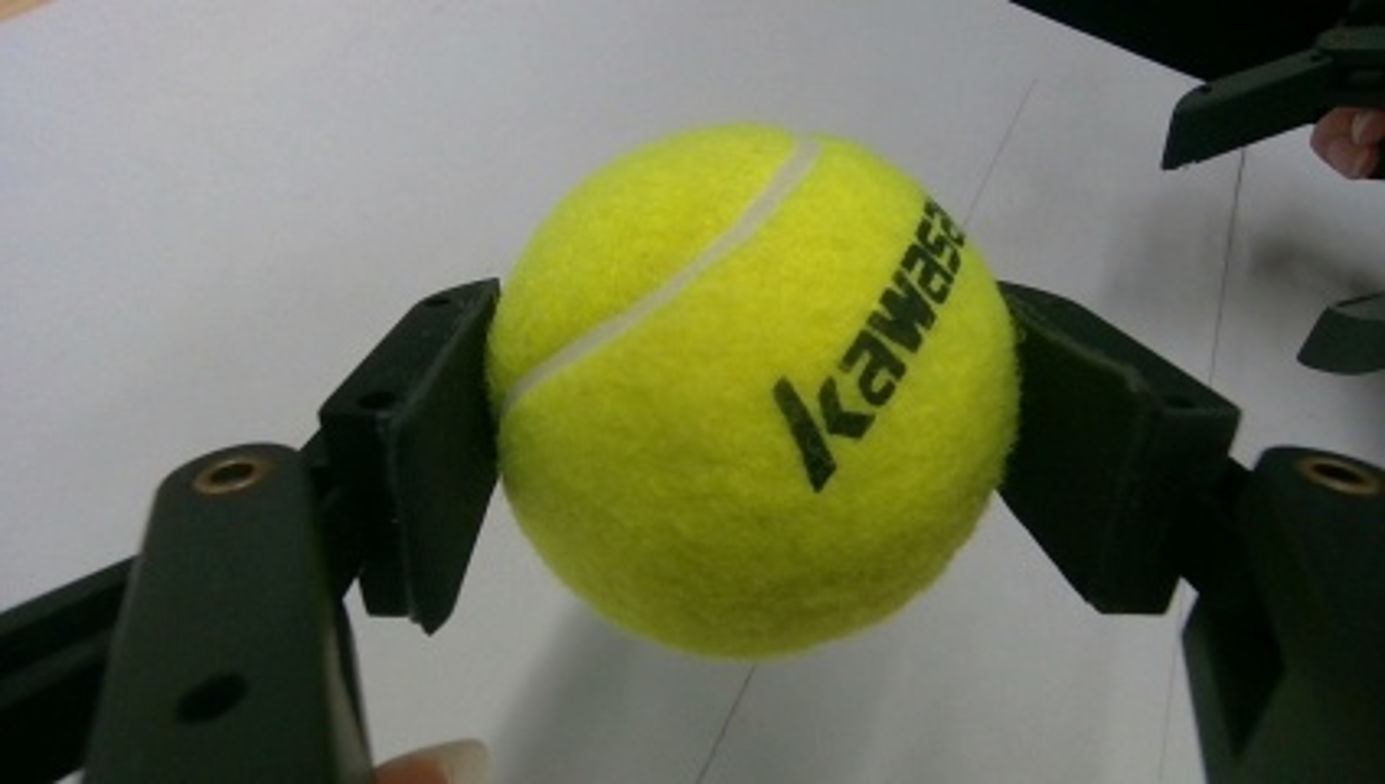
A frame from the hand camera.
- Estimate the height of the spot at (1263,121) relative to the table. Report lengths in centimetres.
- 5.6cm
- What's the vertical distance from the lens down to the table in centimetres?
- 16.1cm
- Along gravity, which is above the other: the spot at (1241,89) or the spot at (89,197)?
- the spot at (1241,89)
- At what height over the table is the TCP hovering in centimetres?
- 7.5cm
